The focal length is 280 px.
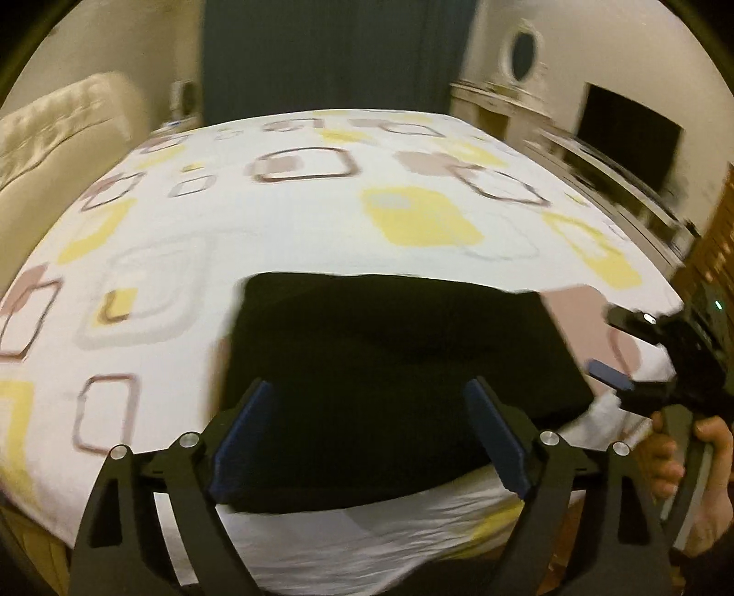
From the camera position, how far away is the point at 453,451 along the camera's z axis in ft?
0.608

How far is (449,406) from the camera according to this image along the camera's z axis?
20.6cm

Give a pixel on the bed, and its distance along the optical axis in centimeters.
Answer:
(275, 239), 39.0 centimeters

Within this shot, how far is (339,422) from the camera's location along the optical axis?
0.635 ft

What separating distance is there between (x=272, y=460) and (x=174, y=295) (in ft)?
0.848

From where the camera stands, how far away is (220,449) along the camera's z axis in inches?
2.59

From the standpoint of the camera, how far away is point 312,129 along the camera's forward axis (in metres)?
0.881

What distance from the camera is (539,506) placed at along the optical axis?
0.144ft

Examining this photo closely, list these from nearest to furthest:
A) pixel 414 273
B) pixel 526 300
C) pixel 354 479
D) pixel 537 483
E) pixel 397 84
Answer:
pixel 537 483
pixel 354 479
pixel 526 300
pixel 414 273
pixel 397 84

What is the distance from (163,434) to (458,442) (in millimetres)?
257

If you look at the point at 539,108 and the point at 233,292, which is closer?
the point at 233,292

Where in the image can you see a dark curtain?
(321, 55)

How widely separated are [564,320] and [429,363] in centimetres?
23.8

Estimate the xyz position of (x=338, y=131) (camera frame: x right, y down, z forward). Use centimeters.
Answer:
(-11.1, -62.5, 85.9)

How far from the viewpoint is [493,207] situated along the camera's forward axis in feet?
1.686

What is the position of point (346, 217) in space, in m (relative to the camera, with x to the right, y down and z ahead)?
(-0.037, -0.143, 0.437)

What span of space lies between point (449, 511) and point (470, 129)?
1492 millimetres

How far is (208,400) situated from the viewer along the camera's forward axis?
0.720 feet

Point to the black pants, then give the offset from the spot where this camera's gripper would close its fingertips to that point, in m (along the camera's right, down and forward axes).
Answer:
[395, 367], offset (0.021, 0.014, 0.095)

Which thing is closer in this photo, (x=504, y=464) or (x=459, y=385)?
(x=504, y=464)

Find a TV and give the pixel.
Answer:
(629,138)
